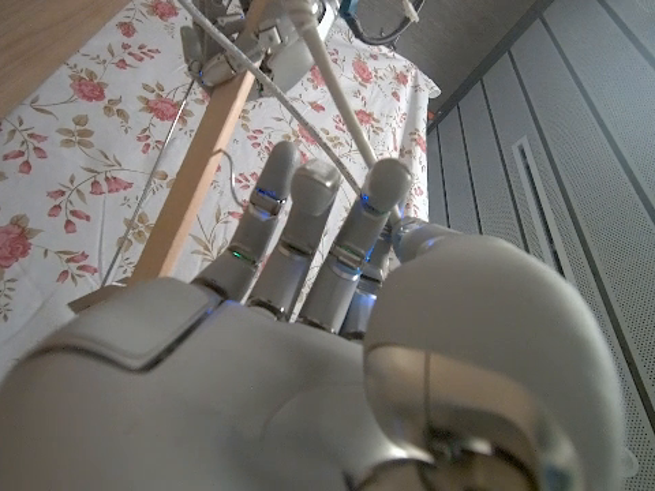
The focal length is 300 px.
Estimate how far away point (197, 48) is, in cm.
27.2
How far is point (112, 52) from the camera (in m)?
0.58
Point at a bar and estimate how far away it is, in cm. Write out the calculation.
Location: (204, 162)
Endpoints: (178, 173), (209, 187)
Apparent size = √((209 − 178)² + (187 − 173)²) = 34 px
True size ≈ 2.9 cm
Depth = focal length × true size / apparent size = 300 × 2.9 / 34 = 25.6 cm
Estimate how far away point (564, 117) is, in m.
1.39
